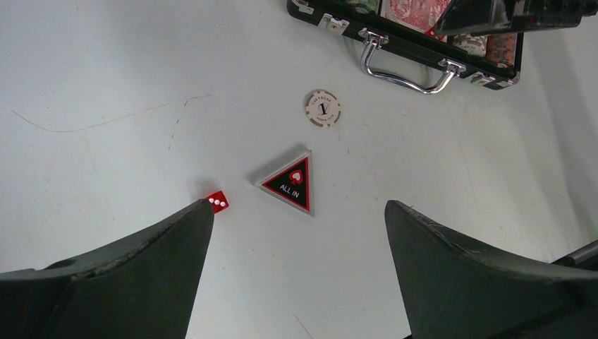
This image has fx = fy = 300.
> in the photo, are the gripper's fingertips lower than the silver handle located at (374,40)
yes
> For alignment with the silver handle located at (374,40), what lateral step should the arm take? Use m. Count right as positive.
0.08
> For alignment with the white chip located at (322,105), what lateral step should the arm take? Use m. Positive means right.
0.03
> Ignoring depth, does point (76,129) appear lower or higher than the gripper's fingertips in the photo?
higher
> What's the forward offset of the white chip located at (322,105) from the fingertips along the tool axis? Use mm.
184
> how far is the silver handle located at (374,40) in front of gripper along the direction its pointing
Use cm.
23
